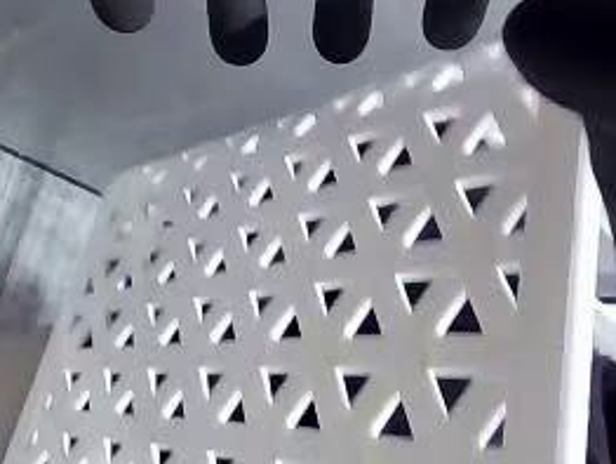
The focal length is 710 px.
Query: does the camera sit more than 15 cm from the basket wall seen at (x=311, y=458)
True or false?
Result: true
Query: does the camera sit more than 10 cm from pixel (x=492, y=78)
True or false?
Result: true
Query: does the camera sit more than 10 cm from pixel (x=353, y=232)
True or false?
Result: true
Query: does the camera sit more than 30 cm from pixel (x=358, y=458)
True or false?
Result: false
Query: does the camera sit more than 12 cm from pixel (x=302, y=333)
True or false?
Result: true
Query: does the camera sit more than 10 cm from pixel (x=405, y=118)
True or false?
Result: true
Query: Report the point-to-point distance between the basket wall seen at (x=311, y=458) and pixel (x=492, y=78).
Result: 10.9 cm
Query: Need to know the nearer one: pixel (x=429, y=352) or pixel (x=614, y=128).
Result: pixel (x=614, y=128)
